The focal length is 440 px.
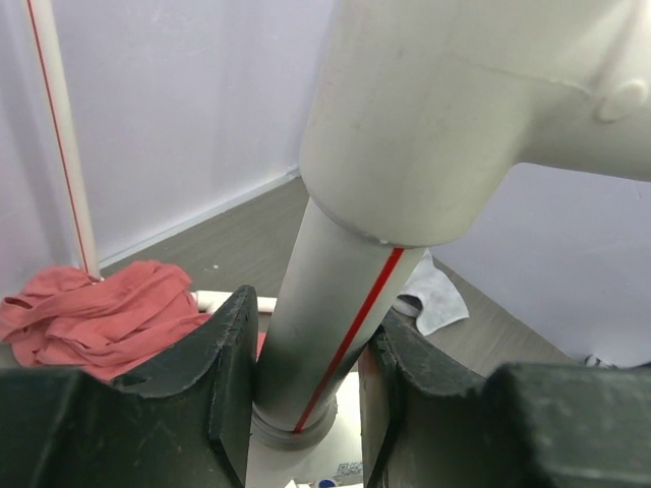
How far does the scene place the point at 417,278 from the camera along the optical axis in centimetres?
83.1

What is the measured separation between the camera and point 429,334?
2.609 ft

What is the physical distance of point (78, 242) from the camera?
549 millimetres

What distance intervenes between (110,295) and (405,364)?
2.032 feet

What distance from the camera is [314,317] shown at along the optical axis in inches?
3.79

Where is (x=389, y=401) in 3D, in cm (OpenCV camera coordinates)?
(1.2, 2.9, 8.1)

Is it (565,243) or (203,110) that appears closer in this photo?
(203,110)

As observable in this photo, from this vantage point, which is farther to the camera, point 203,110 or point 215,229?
point 215,229

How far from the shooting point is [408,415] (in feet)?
0.21

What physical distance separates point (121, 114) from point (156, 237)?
25.7cm

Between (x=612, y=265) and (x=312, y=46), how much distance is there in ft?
2.18

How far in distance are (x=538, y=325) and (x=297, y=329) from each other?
2.963ft

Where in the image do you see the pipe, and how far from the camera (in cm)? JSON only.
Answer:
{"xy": [338, 295], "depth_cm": 8.9}

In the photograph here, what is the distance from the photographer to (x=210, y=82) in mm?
697

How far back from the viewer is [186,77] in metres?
0.66

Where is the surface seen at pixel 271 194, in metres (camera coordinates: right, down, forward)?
(-0.121, -0.109, 0.970)

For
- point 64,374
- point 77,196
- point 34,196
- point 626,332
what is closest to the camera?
point 64,374

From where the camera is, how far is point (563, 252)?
0.80 metres
